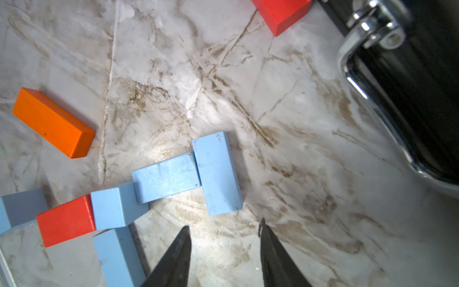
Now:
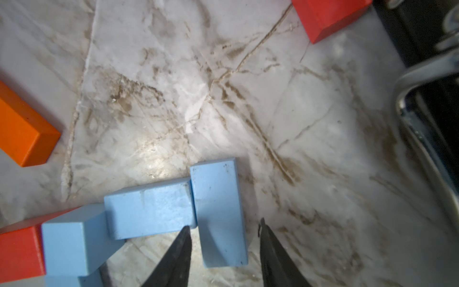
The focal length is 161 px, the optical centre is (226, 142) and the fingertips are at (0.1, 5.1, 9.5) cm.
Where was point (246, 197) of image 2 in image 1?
[237, 162]
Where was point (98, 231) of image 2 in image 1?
[130, 196]
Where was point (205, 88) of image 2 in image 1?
[198, 82]
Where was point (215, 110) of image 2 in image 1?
[208, 98]
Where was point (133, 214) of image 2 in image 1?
[153, 182]
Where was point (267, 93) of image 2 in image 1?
[245, 79]
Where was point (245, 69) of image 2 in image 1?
[227, 63]
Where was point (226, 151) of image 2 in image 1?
[219, 127]
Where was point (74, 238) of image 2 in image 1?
[113, 199]
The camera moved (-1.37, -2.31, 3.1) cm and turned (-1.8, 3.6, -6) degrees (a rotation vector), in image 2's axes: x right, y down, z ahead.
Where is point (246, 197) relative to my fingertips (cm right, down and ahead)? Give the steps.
Same point in image 1: (237, 162)
Lens distortion: small
With the camera's turn undone = (237, 162) rotated by (1.8, -3.6, 6) degrees = (225, 157)
Disparity in y = 157 - 197 = -40 px
Pixels from centre = 157 - 142 = 15 px
Depth = (focal length * move down - pixels from centre * move ahead) / disparity = (161 * (-2.31) - 15 * 3.1) / (-40) = (-371.91 - 46.5) / (-40) = -418.41 / (-40) = 10.5 cm
Right of the camera ~ 1.3 cm
Down from the camera ~ 3.3 cm
From the fingertips = (right, down, depth) - fingertips = (1.3, 3.3, 10.5) - (0.1, 5.1, 9.5) = (1.2, -1.8, 1.0) cm
Between the fingers? no
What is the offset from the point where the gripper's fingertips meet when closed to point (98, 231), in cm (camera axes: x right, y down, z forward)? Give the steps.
Same point in image 1: (130, 196)
Lens distortion: small
With the camera's turn undone = (130, 196) rotated by (1.8, -3.6, 6) degrees = (112, 181)
Disparity in y = 181 - 231 = -50 px
Pixels from centre = 181 - 142 = 39 px
Depth = (focal length * move down - pixels from centre * move ahead) / disparity = (161 * (-2.31) - 39 * 3.1) / (-50) = (-371.91 - 120.9) / (-50) = -492.81 / (-50) = 9.9 cm
Right of the camera ~ -7.8 cm
Down from the camera ~ 5.1 cm
From the fingertips = (right, down, depth) - fingertips = (-7.8, 5.1, 9.9) - (0.1, 5.1, 9.5) = (-7.9, 0.0, 0.4) cm
Between the fingers? no
